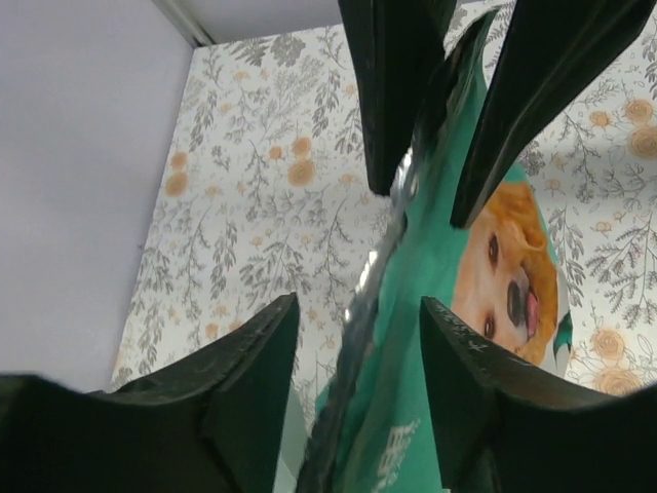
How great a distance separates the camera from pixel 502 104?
0.329 ft

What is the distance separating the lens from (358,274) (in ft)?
1.70

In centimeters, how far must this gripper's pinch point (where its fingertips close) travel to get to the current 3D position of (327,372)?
36.5

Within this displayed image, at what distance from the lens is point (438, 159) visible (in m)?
0.13

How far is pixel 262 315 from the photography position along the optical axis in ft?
0.41

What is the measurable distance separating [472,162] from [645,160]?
44.4 centimetres

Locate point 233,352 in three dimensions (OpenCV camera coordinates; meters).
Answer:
(-0.020, 0.023, 0.096)

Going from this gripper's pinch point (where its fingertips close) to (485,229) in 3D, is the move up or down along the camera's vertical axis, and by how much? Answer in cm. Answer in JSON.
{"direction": "up", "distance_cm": 2.8}

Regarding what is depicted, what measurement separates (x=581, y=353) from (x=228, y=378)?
0.42 metres

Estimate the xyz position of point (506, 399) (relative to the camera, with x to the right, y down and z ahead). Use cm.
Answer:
(2.7, 2.3, 6.4)

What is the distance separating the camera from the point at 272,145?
2.060 ft

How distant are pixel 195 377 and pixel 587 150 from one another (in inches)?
20.00

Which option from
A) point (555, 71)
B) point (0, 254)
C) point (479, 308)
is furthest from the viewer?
point (0, 254)

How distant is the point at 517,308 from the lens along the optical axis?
21.5 centimetres

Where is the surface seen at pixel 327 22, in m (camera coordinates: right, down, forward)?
(0.000, -0.345, 0.681)

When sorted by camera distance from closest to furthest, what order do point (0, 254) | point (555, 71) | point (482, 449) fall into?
1. point (482, 449)
2. point (555, 71)
3. point (0, 254)

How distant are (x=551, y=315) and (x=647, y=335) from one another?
22.7cm

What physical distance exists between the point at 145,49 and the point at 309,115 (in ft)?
0.88

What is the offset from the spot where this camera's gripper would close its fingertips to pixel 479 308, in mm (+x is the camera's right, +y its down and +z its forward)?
(54, 6, 33)

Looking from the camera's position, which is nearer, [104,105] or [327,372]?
[327,372]

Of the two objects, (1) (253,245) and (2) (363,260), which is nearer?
(2) (363,260)

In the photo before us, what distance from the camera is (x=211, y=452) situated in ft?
0.22

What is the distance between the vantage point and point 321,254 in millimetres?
544

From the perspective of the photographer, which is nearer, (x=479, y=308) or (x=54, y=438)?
(x=54, y=438)

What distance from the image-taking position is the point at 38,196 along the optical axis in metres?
0.52

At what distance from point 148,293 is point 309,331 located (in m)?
0.25

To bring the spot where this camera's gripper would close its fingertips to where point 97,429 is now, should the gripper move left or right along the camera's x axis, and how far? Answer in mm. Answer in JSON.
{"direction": "left", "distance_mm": 33}
